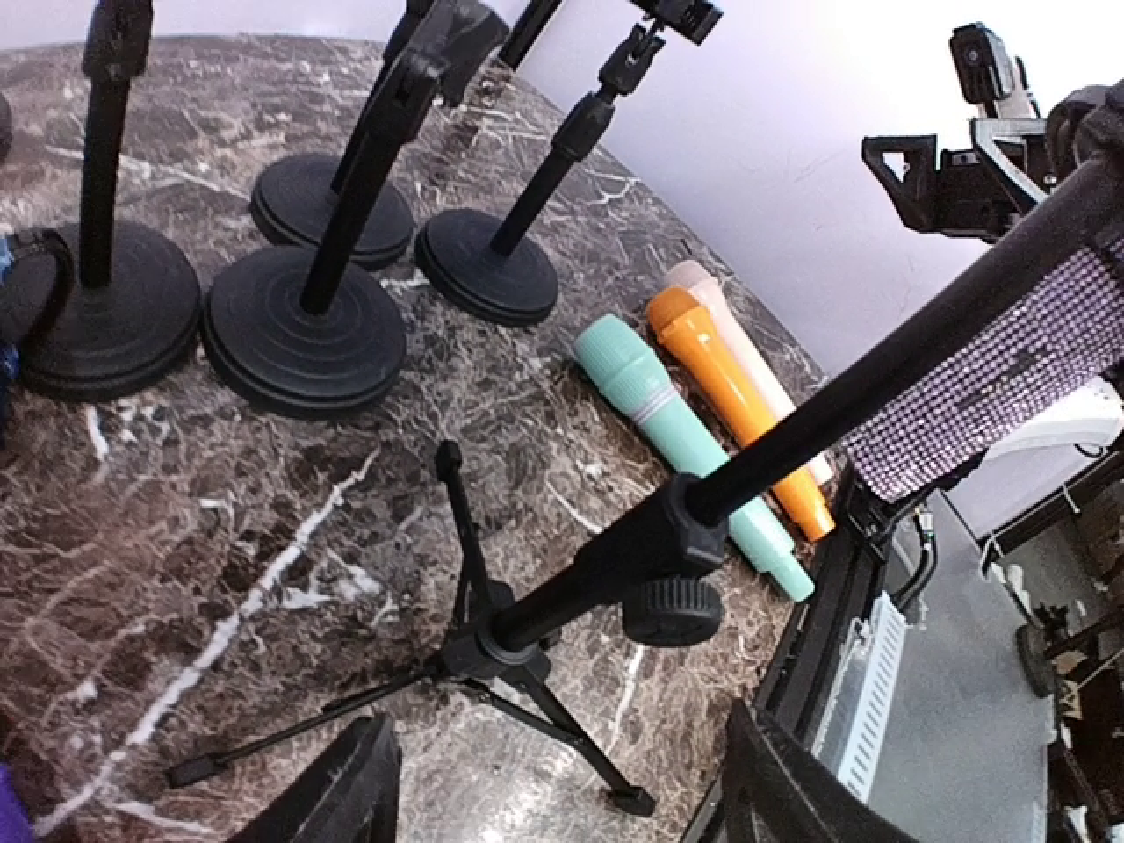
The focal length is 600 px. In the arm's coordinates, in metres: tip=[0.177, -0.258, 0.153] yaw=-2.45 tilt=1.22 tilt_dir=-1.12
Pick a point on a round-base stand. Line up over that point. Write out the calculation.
Round-base stand: at (299, 364)
Going straight down, the gripper lands at: (348, 797)
Offset right in the image: about -0.062 m
Offset up in the image: about 0.179 m
Image right, in the arm's axes = (cos(yaw), sin(yaw)) = (cos(-2.45), sin(-2.45)) = (-0.770, -0.638)
Image up, in the arm's axes = (-sin(yaw), cos(yaw)) = (0.638, -0.770)
Move = offset right * image right + offset up * image up = -0.062 * (-0.770, -0.638) + 0.179 * (0.638, -0.770) = (0.162, -0.098) m
Goal = tip + move = (0.177, -0.258) + (0.162, -0.098) = (0.339, -0.356) m
Length of the move = sqrt(0.162^2 + (-0.098)^2) = 0.189 m
Lined up to begin with (within 0.02 m)? 0.189 >= 0.02, so no
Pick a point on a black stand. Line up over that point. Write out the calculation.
Black stand: at (123, 334)
Going straight down, the gripper lands at: (348, 797)
Offset right in the image: about -0.146 m
Offset up in the image: about 0.156 m
Image right, in the arm's axes = (cos(yaw), sin(yaw)) = (cos(-2.45), sin(-2.45)) = (-0.770, -0.638)
Image up, in the arm's axes = (-sin(yaw), cos(yaw)) = (0.638, -0.770)
Move = offset right * image right + offset up * image up = -0.146 * (-0.770, -0.638) + 0.156 * (0.638, -0.770) = (0.212, -0.027) m
Goal = tip + move = (0.177, -0.258) + (0.212, -0.027) = (0.389, -0.285) m
Length of the move = sqrt(0.212^2 + (-0.027)^2) = 0.214 m
Lined up to begin with (within 0.02 m)? 0.214 >= 0.02, so no
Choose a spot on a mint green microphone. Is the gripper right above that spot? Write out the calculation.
Mint green microphone: at (619, 360)
Going straight down, the gripper lands at: (348, 797)
Offset right in the image: about 0.115 m
Offset up in the image: about 0.262 m
Image right, in the arm's axes = (cos(yaw), sin(yaw)) = (cos(-2.45), sin(-2.45)) = (-0.770, -0.638)
Image up, in the arm's axes = (-sin(yaw), cos(yaw)) = (0.638, -0.770)
Move = offset right * image right + offset up * image up = 0.115 * (-0.770, -0.638) + 0.262 * (0.638, -0.770) = (0.079, -0.275) m
Goal = tip + move = (0.177, -0.258) + (0.079, -0.275) = (0.256, -0.533) m
Length of the move = sqrt(0.079^2 + (-0.275)^2) = 0.286 m
Lined up (within 0.02 m)? 0.286 >= 0.02, so no
